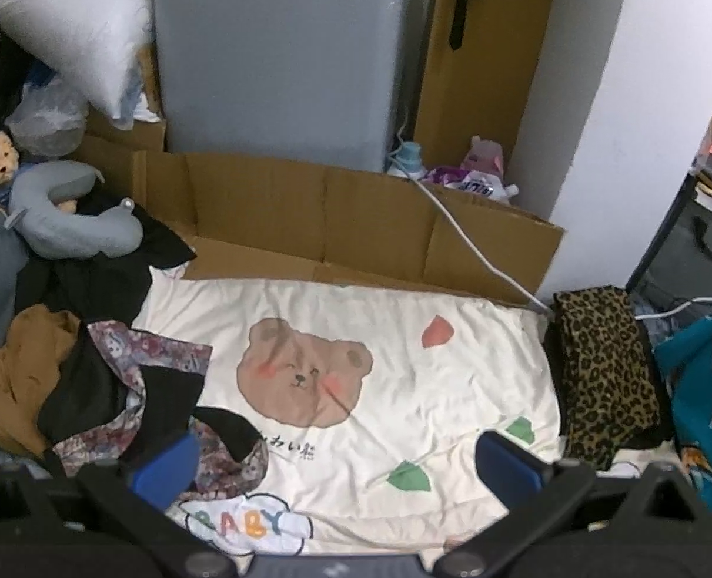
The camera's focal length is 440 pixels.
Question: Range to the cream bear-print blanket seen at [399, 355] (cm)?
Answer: The camera is 74.0cm from the cream bear-print blanket seen at [399, 355].

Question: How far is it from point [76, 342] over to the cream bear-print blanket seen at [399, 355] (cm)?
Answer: Around 54.1cm, point to point.

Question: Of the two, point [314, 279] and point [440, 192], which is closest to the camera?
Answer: I'd say point [440, 192].

